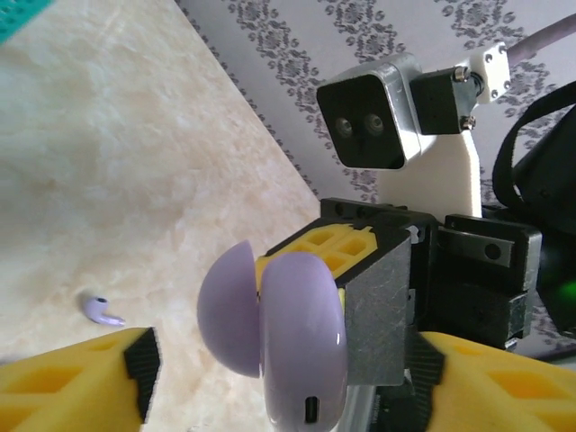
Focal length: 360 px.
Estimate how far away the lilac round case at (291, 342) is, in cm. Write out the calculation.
Actual span: about 2.2 cm
Opposite edges: (261, 345), (346, 339)
Span in the image = sqrt((346 - 261)^2 + (345 - 339)^2) = 85 px
Distance = focal length * actual span / span in the image = 360 * 2.2 / 85 = 9.3 cm
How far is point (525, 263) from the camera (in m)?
0.12
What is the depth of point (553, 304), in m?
0.20
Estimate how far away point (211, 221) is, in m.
0.39
